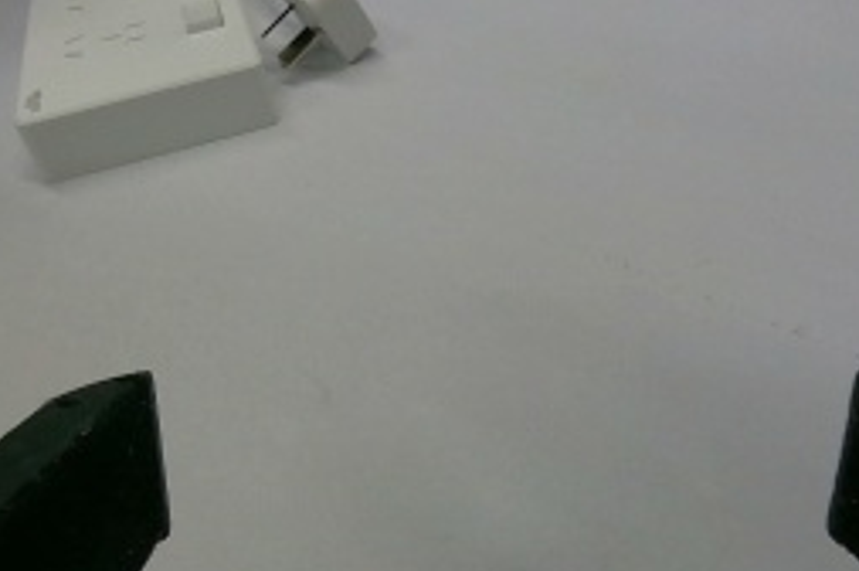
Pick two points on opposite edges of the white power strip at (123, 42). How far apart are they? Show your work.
True size: about 8.3 cm
Edges: (21, 69), (241, 12)
Size in pixels = sqrt((241 - 21)^2 + (69 - 12)^2) = 227 px
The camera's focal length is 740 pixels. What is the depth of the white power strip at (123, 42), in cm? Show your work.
Depth = focal length * true size / size in pixels = 740 * 8.3 / 227 = 27.1 cm
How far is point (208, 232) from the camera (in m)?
0.23
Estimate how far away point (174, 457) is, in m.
0.18
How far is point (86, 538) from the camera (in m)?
0.07
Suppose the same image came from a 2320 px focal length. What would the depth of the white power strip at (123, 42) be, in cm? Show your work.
Depth = focal length * true size / size in pixels = 2320 * 8.3 / 227 = 84.8 cm
